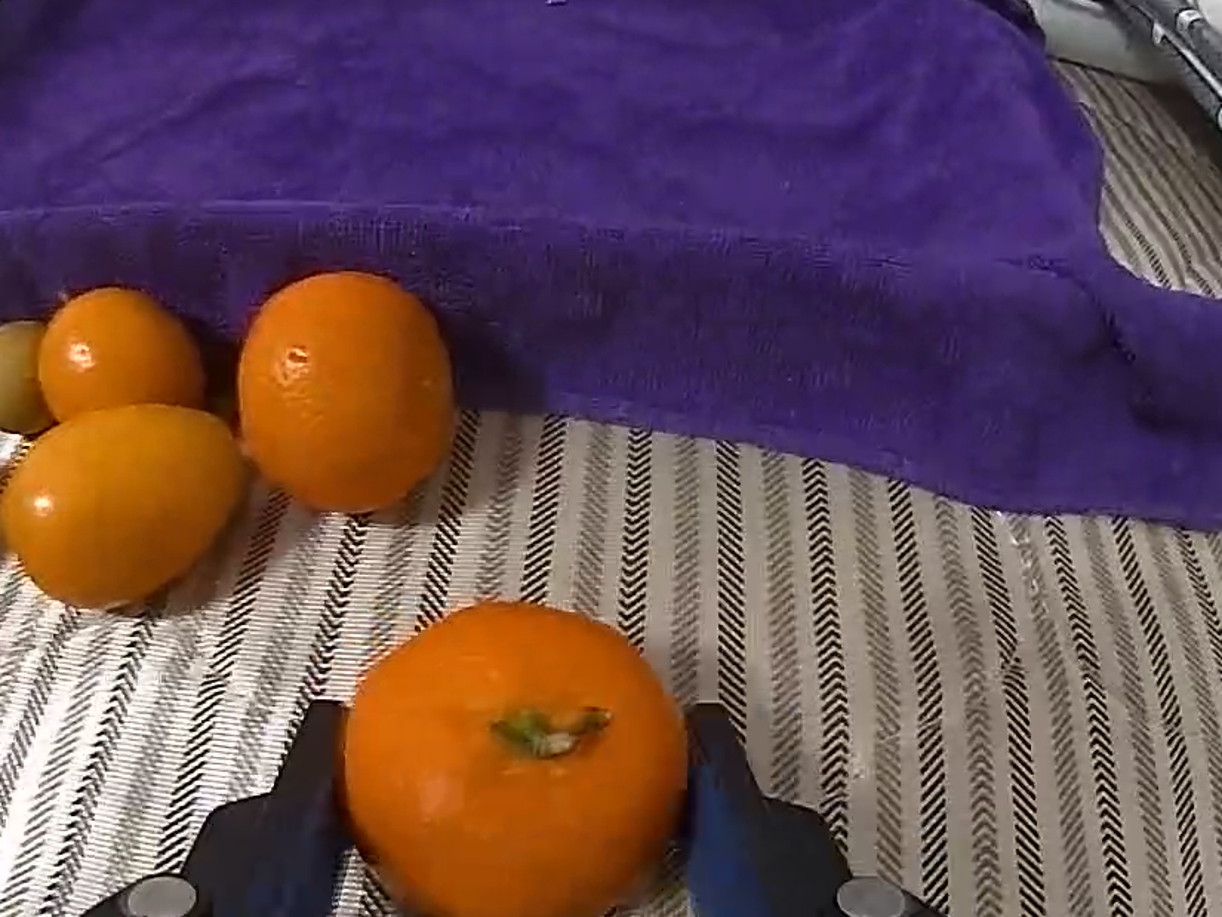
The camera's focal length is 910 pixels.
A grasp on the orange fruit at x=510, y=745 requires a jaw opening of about 1.6 inches.
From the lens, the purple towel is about 8.3 inches away.
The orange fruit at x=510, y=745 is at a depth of 3.7 inches.
